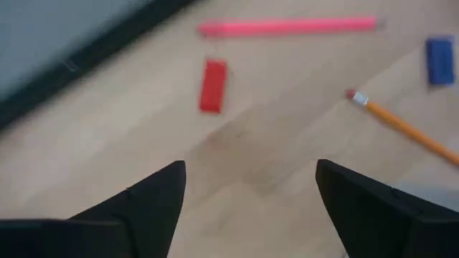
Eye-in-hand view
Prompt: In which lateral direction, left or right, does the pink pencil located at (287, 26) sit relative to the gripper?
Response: right

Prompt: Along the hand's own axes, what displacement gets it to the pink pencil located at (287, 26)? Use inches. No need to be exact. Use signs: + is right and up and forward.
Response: [2, 3, 6]

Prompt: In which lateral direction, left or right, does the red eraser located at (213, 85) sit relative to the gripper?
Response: left

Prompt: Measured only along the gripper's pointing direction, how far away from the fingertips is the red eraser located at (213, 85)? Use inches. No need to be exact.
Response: 5

